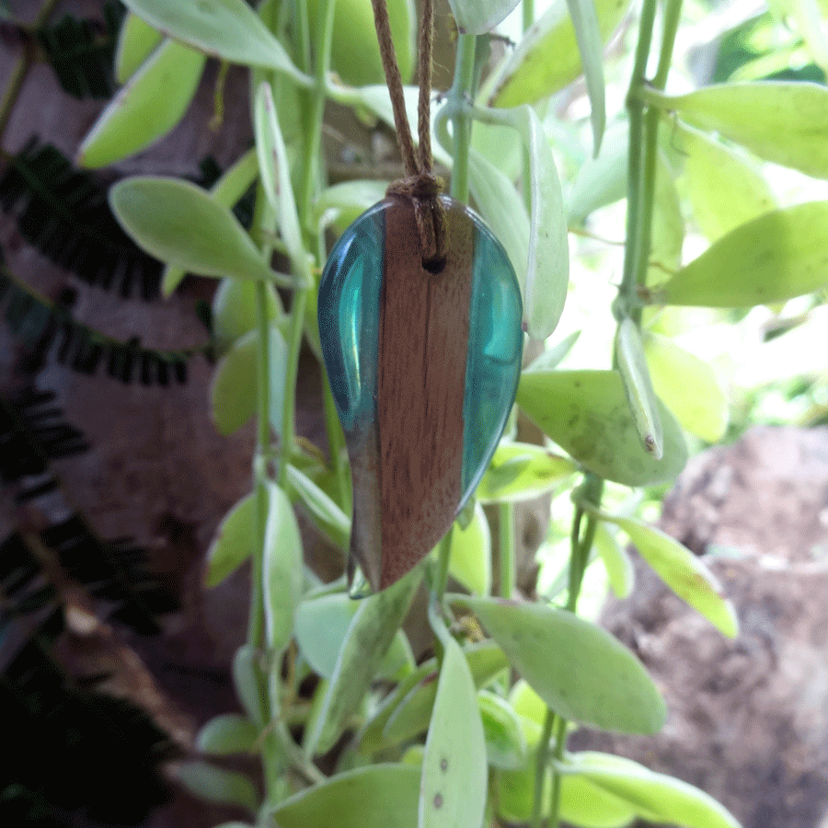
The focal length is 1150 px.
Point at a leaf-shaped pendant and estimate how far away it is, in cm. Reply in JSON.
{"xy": [416, 373], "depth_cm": 15.0}
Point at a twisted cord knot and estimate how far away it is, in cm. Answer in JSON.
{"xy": [425, 214], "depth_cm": 14.4}
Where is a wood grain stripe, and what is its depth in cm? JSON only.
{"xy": [421, 387], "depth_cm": 15.0}
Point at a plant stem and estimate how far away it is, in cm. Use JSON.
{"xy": [462, 115], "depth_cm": 15.5}
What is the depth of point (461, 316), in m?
0.149
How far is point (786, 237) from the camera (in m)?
0.168
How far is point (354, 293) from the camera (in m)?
0.148
